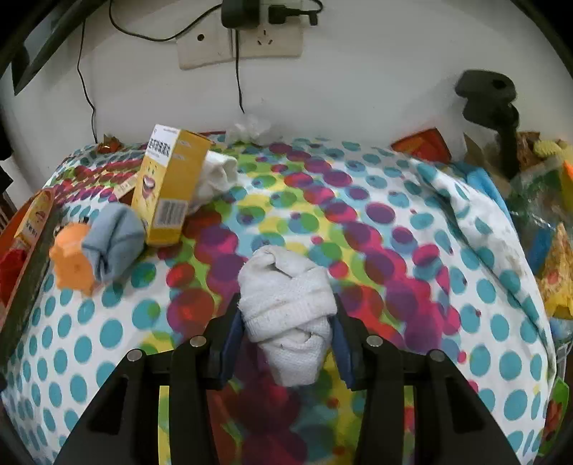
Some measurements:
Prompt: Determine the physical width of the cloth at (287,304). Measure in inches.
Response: 1.7

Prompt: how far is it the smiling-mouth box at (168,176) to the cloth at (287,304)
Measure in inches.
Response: 4.4

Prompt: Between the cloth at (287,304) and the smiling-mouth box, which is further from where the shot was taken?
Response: smiling-mouth box

